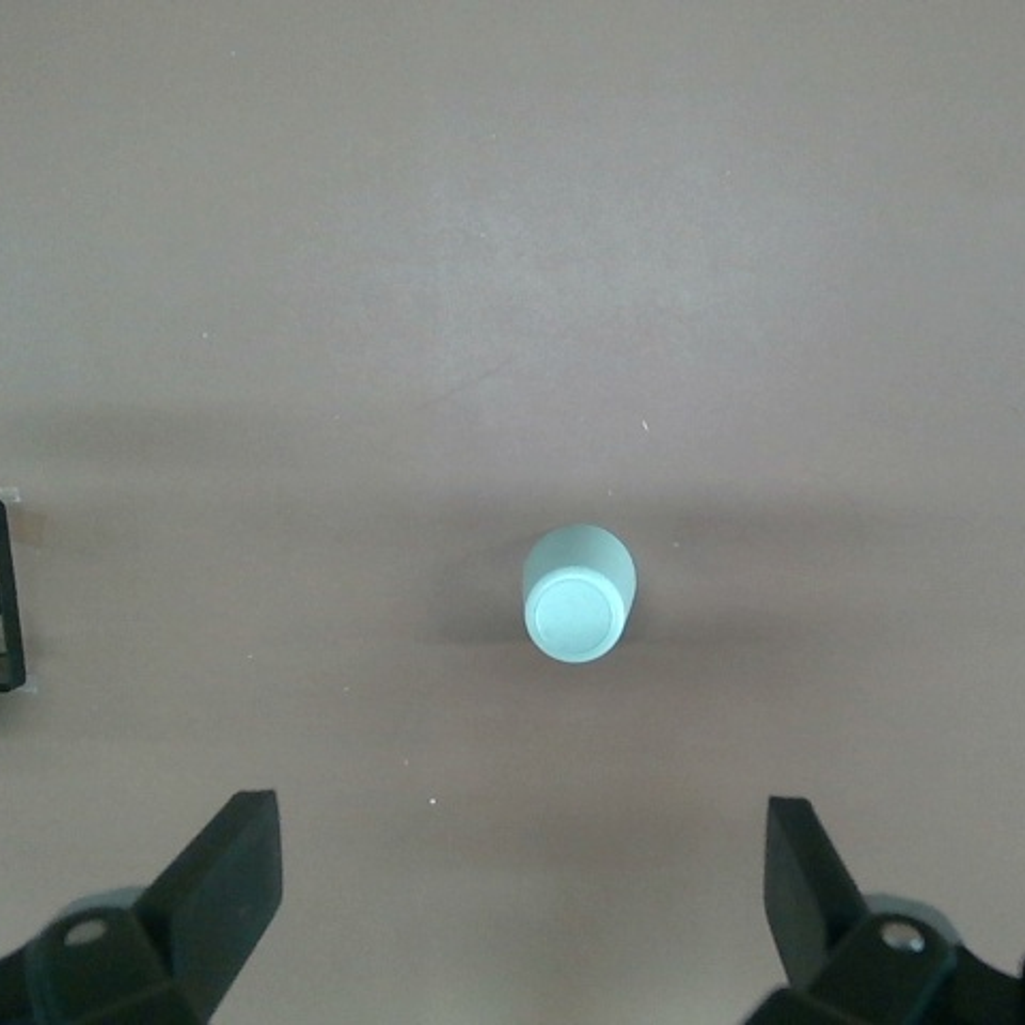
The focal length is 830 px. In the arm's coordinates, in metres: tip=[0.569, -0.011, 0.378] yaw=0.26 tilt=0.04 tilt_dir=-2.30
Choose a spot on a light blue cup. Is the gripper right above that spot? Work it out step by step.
Light blue cup: at (577, 566)
Where the gripper would land: (581, 533)
Offset right in the picture ≈ -0.001 m
Offset up in the picture ≈ -0.010 m
Picture right, in the arm's axes = (cos(yaw), sin(yaw)) = (cos(0.26), sin(0.26)) = (0.966, 0.257)
Picture up, in the arm's axes = (-sin(yaw), cos(yaw)) = (-0.257, 0.966)
Move = offset right × picture right + offset up × picture up = -0.001 × (0.966, 0.257) + (-0.010) × (-0.257, 0.966) = (0.002, -0.010) m
Goal = tip + move = (0.569, -0.011) + (0.002, -0.010) = (0.571, -0.021) m
Length of the move = √(0.002² + (-0.010)²) = 0.010 m
Lined up (within 0.02 m)? 0.010 < 0.02, so yes
